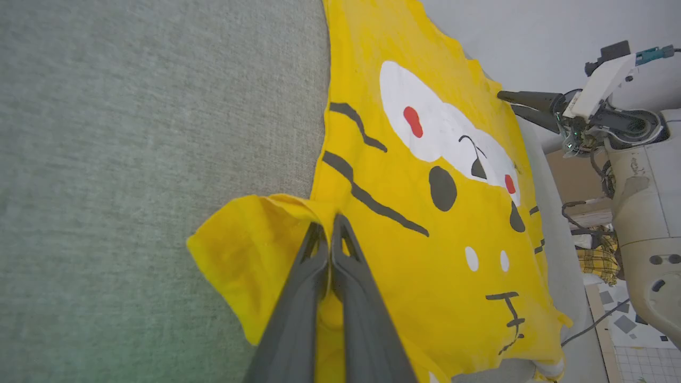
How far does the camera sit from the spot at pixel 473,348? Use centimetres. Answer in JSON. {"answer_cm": 15.2}
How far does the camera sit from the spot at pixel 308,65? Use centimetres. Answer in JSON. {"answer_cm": 15.1}
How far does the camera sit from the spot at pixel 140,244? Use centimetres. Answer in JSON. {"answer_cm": 8.8}
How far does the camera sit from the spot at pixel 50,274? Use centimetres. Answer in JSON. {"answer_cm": 7.4}
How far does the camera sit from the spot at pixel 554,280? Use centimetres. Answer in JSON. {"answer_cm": 33.7}
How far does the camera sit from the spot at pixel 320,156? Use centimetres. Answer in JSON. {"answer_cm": 13.3}
